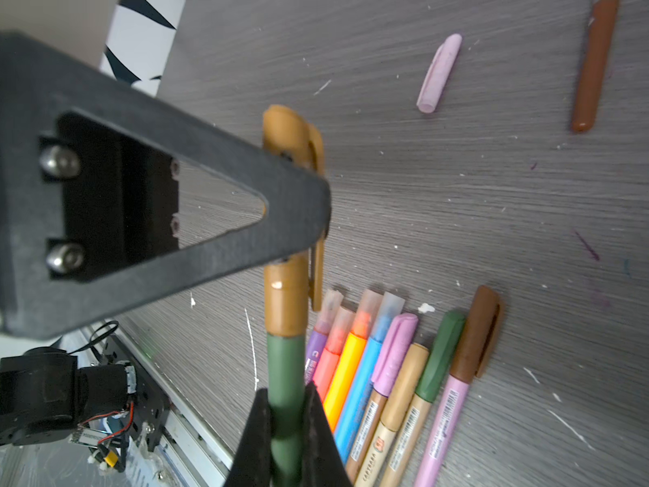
The actual distance between the spot at pixel (313, 32) and the loose pink cap at (440, 71) is close to 0.184 metres.
The distance between the lens and the loose pink cap at (440, 71) is 0.236 metres.
From the spot at pixel (107, 466) to the uncapped brown pen at (594, 71) it is 0.628 metres.
The range from the camera to the uncapped brown pen at (594, 71) is 0.193 metres.
The camera is separated from the spot at pixel (294, 252) by 0.065 metres.
